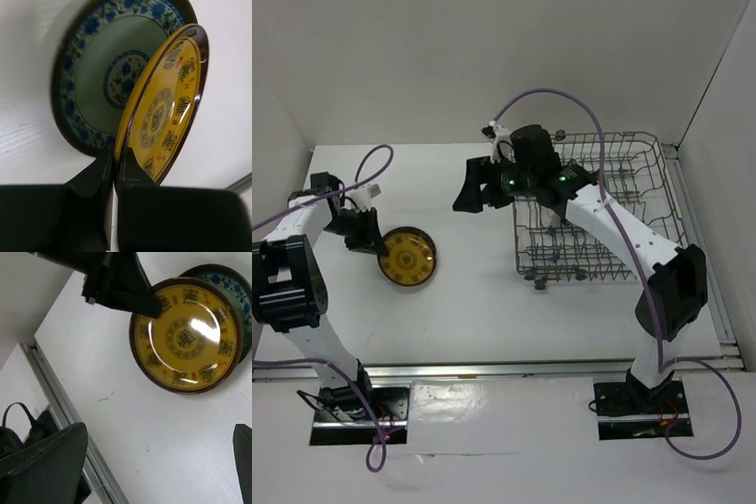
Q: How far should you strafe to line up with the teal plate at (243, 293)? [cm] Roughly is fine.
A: Lining my fingers up with the teal plate at (243, 293) takes a sideways move of 9 cm right.
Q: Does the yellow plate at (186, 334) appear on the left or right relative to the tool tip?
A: Measured against the claw, the yellow plate at (186, 334) lies right.
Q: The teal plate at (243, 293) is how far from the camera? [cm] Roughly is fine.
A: By my estimate, the teal plate at (243, 293) is 38 cm from the camera.
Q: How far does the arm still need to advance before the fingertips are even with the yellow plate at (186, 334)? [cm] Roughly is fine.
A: The yellow plate at (186, 334) lies ahead of the gripper tips, along the gripper axis, by 24 cm.
